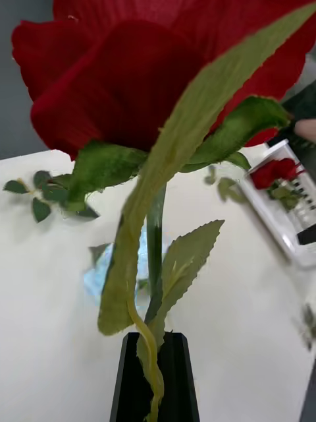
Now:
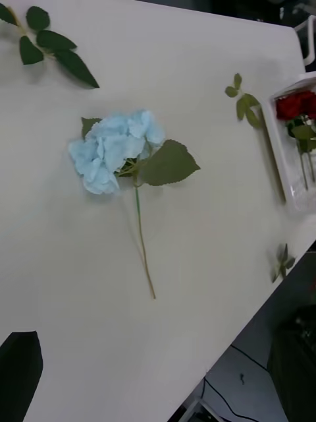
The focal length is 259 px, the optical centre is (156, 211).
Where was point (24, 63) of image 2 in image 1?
[38, 221]
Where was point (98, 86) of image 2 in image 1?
[99, 215]
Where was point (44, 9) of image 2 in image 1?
[46, 170]
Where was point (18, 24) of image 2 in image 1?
[28, 190]
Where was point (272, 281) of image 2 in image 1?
[308, 349]
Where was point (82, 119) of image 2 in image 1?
[90, 248]
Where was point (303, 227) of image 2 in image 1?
out of view
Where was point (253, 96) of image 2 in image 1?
[229, 177]
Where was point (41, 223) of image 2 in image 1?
[70, 362]
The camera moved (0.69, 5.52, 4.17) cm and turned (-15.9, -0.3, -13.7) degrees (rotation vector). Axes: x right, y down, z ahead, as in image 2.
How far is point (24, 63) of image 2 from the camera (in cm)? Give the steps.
Match in image 1: (38, 221)
Lens distortion: small
Without the rotation = (38, 221) rotated by (15.9, 0.3, 13.7) degrees = (44, 119)
Shift in y = 119 - 63 = 56 px
Pixels from centre = 119 - 211 = -92 px
Depth = (focal length · move down - pixels from centre · move ahead) / shift = (259 · 5.52 - (-92) · 4.17) / 56 = (1429.68 - (-383.64)) / 56 = 1813.32 / 56 = 32.4 cm
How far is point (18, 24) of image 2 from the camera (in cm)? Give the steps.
Match in image 1: (28, 190)
Lens distortion: small
Without the rotation = (28, 190) rotated by (15.9, 0.3, 13.7) degrees = (38, 82)
Shift in y = 82 - 24 = 58 px
Pixels from centre = 82 - 211 = -129 px
Depth = (focal length · move down - pixels from centre · move ahead) / shift = (259 · 5.52 - (-129) · 4.17) / 58 = (1429.68 - (-537.93)) / 58 = 1967.61 / 58 = 33.9 cm
